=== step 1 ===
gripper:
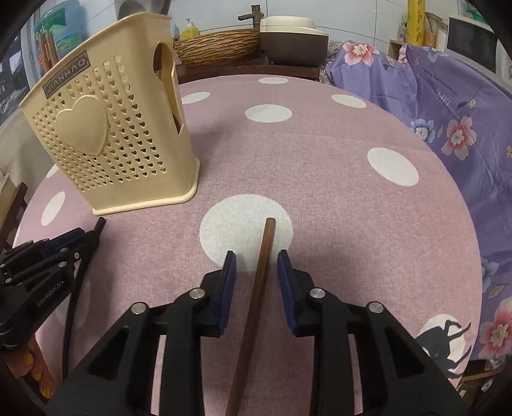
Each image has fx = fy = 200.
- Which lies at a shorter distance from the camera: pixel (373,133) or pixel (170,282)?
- Looks like pixel (170,282).
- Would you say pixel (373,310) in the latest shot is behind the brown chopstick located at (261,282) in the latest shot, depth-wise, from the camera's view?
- no
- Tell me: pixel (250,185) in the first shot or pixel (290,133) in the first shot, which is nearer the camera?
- Looks like pixel (250,185) in the first shot.
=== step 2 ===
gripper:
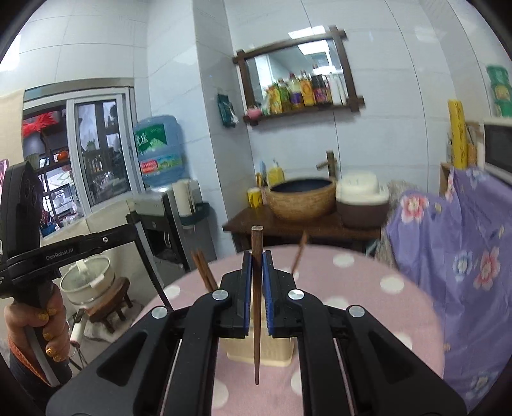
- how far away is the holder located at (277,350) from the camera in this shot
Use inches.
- 10.6 inches from the camera.
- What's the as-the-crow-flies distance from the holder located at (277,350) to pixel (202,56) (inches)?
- About 51.3 inches.
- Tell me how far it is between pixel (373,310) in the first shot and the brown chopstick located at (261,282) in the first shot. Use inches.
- It's about 2.9 inches.
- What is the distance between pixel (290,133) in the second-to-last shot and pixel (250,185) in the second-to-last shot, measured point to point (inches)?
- Close to 4.0 inches.
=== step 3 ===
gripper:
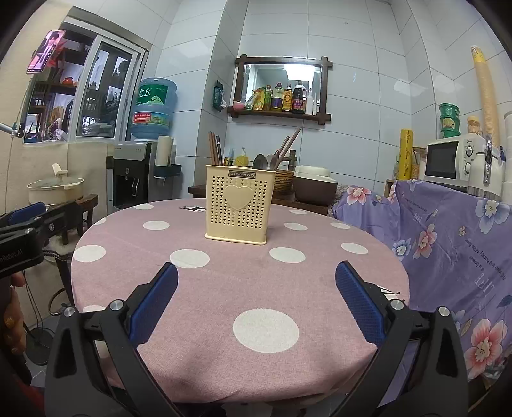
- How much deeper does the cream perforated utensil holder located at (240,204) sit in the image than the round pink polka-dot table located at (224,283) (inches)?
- by 5.1 inches
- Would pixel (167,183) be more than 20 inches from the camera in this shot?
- yes
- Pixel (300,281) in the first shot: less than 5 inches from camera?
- yes
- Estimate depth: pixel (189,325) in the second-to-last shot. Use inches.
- 2.4 inches, roughly.
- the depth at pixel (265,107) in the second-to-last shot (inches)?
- I'd say 43.2 inches.
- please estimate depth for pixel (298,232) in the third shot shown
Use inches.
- Depth: 20.4 inches.
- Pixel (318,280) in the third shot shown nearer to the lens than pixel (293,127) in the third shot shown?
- yes
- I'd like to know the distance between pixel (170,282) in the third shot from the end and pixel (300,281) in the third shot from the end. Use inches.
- Roughly 3.5 inches in a straight line.
